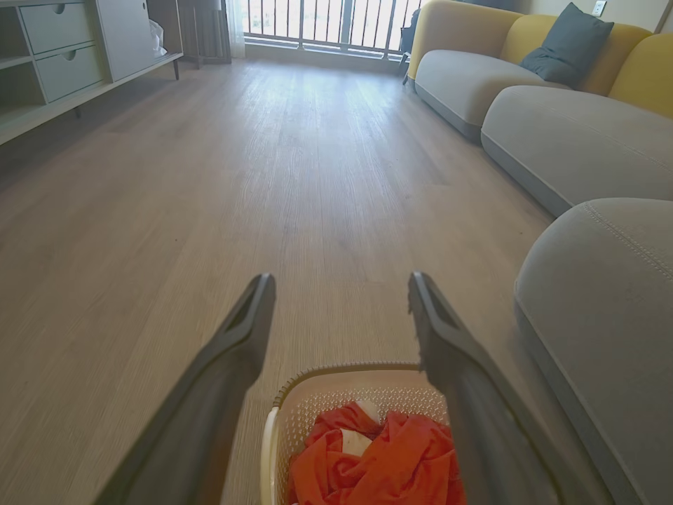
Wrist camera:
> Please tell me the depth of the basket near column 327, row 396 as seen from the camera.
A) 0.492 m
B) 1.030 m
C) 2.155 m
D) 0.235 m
A
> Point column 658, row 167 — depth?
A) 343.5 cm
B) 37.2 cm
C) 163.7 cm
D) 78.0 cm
D
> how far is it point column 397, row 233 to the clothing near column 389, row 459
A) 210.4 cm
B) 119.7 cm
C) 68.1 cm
C
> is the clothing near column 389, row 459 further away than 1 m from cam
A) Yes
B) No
B
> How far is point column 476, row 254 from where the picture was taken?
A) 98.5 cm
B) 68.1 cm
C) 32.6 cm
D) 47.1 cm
A
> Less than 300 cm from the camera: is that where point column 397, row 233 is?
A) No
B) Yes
B
